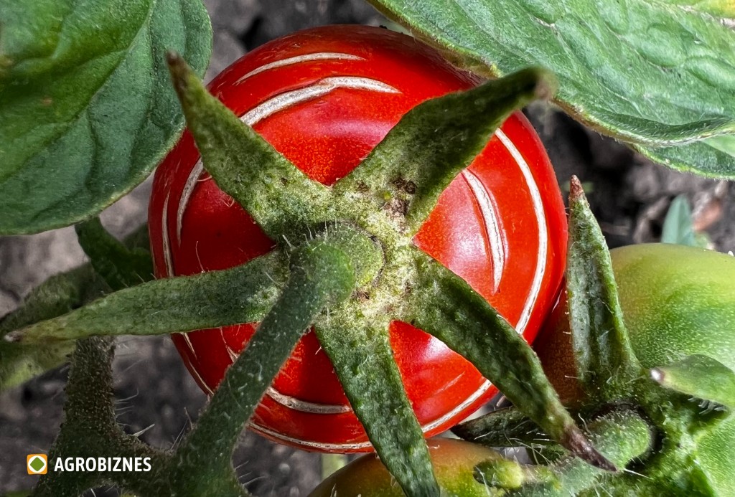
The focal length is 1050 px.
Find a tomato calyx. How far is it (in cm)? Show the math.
Location: (404, 265)
Endpoints: (173, 56), (603, 467)
Apparent size = √((603 − 173)² + (467 − 56)²) = 595 px
Actual size ≈ 7.2 cm
Depth = focal length × actual size / apparent size = 1050 × 7.2 / 595 = 12.7 cm
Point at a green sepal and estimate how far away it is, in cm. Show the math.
Location: (173, 304)
Endpoints: (7, 339), (285, 280)
Apparent size = √((285 − 7)² + (339 − 280)²) = 284 px
Actual size ≈ 3.3 cm
Depth = focal length × actual size / apparent size = 1050 × 3.3 / 284 = 12.2 cm
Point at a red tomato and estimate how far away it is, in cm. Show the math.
Location: (329, 143)
Endpoints: (255, 52), (479, 404)
Apparent size = √((479 − 255)² + (404 − 52)²) = 417 px
Actual size ≈ 5.7 cm
Depth = focal length × actual size / apparent size = 1050 × 5.7 / 417 = 14.4 cm
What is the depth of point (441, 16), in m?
0.137
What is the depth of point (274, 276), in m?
0.129
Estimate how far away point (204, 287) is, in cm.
12.4
